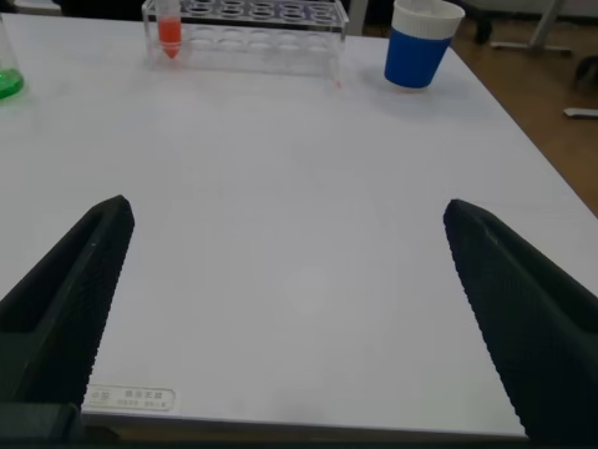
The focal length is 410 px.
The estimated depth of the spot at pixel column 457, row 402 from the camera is 23.5 centimetres.
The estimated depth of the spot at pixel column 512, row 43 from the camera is 284.2 centimetres.
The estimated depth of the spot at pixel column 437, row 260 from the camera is 31.4 centimetres.
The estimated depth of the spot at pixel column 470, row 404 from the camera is 23.5 centimetres.
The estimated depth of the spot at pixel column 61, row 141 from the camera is 36.5 centimetres.
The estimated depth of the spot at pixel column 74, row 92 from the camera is 43.3 centimetres.
